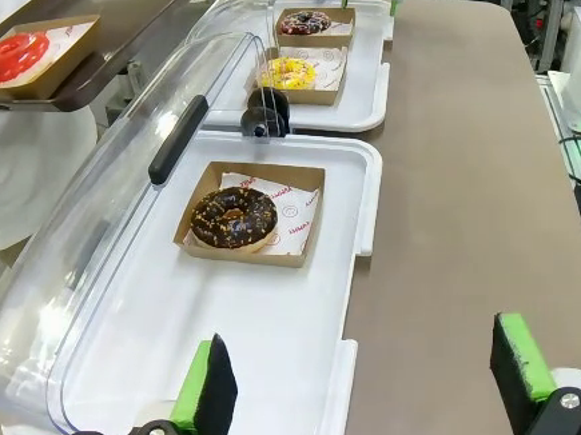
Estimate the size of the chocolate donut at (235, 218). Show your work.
Real span ≈ 9.0 cm
Opposite edges: (193, 214), (275, 223)
Span in the image = √((275 - 193)² + (223 - 214)²) = 82 px
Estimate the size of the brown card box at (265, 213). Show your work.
Real span ≈ 14.8 cm
Opposite edges: (187, 206), (319, 219)
Span in the image = √((319 - 187)² + (219 - 206)²) = 133 px
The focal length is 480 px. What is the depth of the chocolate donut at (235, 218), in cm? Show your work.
Depth = focal length · real span / span in the image = 480 · 9.0 / 82 = 52.7 cm
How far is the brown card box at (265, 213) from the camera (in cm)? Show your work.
Depth = focal length · real span / span in the image = 480 · 14.8 / 133 = 53.4 cm
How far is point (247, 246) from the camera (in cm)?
48.4
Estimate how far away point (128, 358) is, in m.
0.42
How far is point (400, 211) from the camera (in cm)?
54.8
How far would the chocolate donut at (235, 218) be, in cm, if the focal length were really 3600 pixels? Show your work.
Depth = focal length · real span / span in the image = 3600 · 9.0 / 82 = 395.1 cm
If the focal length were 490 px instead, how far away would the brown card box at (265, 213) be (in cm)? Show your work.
Depth = focal length · real span / span in the image = 490 · 14.8 / 133 = 54.5 cm
